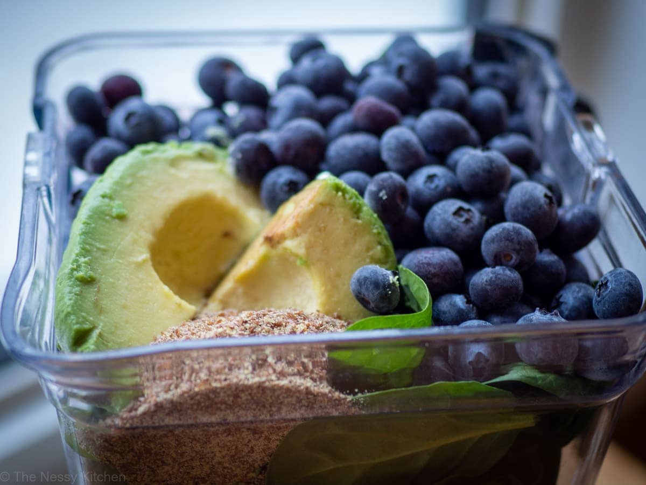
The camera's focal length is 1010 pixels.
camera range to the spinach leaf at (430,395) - 24.0 centimetres.
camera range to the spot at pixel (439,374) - 23.9 centimetres.
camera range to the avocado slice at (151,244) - 28.4 centimetres.
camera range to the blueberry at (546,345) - 23.6 centimetres.
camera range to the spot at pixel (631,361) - 24.5 centimetres.
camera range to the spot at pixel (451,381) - 24.0 centimetres.
